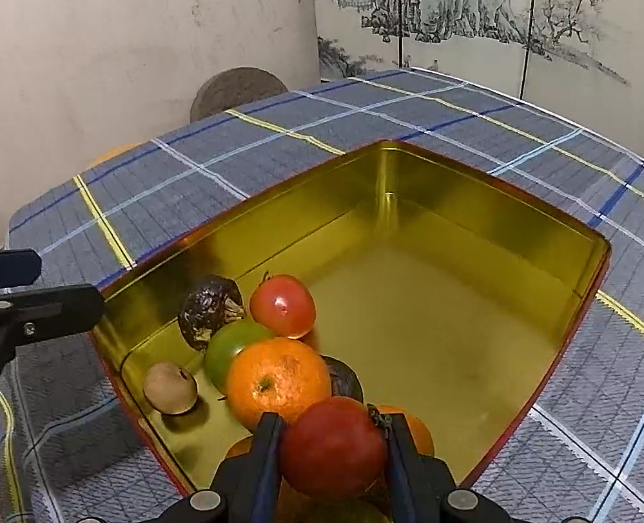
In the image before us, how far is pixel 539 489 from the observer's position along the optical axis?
132mm

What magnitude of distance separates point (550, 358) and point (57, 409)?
10.80 inches

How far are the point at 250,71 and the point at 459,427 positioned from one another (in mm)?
1651

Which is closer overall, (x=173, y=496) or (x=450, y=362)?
(x=173, y=496)

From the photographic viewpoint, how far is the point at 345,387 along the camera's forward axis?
0.500ft

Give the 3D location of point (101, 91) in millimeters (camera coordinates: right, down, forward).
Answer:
(-844, -692, 1272)

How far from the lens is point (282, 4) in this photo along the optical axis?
4.908ft

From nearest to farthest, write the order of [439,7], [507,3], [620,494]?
1. [620,494]
2. [507,3]
3. [439,7]

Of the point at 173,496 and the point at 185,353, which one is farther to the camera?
the point at 185,353

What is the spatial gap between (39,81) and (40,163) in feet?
1.09

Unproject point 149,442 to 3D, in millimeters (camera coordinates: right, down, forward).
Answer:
(-61, 61, 119)

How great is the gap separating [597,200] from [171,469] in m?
0.39

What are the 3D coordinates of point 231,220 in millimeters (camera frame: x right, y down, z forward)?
(-51, -24, 219)

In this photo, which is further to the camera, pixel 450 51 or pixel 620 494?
pixel 450 51

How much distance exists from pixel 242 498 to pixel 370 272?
0.18 meters

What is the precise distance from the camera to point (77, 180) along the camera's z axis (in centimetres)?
40.9

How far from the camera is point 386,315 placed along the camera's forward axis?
0.21 m

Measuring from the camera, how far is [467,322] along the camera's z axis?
0.21 meters

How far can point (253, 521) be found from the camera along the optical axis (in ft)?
0.22

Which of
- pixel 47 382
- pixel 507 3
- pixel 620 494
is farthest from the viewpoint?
pixel 507 3

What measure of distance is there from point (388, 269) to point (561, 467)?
0.15 meters

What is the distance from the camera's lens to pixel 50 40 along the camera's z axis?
1.04 m

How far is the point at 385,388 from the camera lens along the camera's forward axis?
0.587ft
